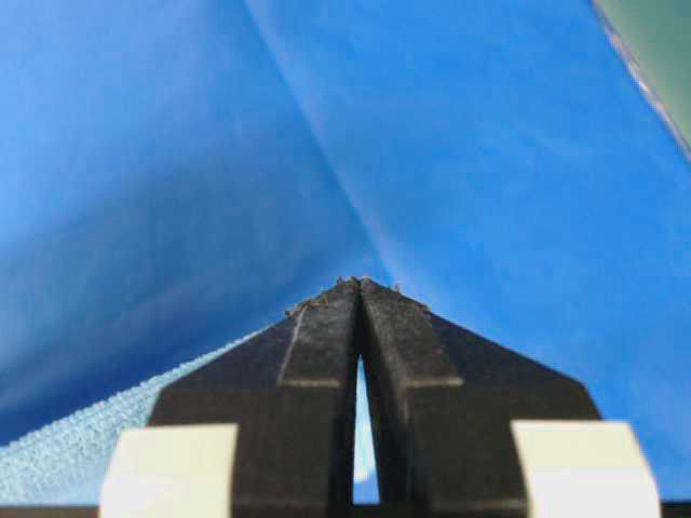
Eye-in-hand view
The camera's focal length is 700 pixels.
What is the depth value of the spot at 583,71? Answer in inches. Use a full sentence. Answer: The estimated depth of the spot at 583,71 from the camera is 13.8 inches.
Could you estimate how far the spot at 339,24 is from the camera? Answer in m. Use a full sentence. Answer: Looking through the camera, the spot at 339,24 is about 0.342 metres away.
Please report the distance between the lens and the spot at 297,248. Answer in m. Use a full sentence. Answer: Along the camera's viewing axis, the spot at 297,248 is 0.314 metres out.
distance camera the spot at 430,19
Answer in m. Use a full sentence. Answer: The spot at 430,19 lies at roughly 0.349 metres from the camera.
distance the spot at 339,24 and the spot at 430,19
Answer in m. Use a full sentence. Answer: The segment joining the spot at 339,24 and the spot at 430,19 has a length of 0.046 metres.
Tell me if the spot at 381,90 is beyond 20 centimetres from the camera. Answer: yes
